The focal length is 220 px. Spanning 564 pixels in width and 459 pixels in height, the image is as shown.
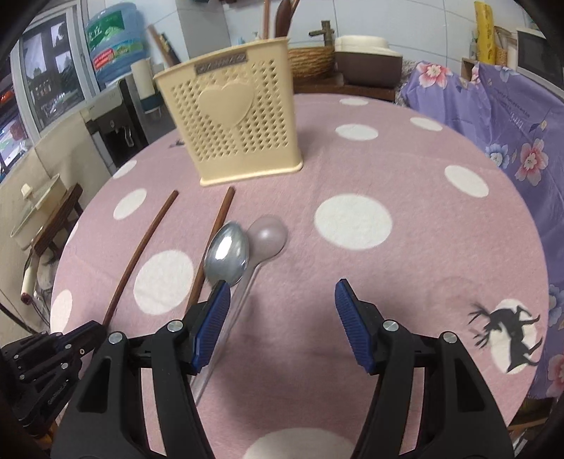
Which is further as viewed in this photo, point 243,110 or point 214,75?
point 243,110

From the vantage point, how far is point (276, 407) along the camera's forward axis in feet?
0.315

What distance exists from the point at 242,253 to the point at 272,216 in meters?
0.056

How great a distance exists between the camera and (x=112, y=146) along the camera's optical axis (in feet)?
2.501

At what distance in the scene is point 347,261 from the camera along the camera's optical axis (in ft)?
0.528

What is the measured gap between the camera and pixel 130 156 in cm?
81.5

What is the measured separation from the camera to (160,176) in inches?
12.47

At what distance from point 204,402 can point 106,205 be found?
36.5 cm

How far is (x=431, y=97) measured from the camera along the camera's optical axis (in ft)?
1.557

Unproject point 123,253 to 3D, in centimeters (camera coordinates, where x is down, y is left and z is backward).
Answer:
(3.0, 18.7, -20.5)

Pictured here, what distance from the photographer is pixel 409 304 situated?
0.127 metres

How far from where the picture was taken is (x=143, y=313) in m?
0.151

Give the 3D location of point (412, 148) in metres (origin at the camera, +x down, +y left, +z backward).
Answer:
(-0.118, -0.193, -0.265)

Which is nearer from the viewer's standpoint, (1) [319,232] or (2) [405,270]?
(2) [405,270]

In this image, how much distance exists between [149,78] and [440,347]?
3.200 ft

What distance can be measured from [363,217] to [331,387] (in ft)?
0.469

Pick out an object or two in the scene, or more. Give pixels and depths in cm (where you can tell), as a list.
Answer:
- holder (229, 124): 20.5 cm
- spoons (229, 252): 16.1 cm
- purple flowered cover (511, 117)

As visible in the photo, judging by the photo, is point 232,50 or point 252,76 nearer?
point 232,50
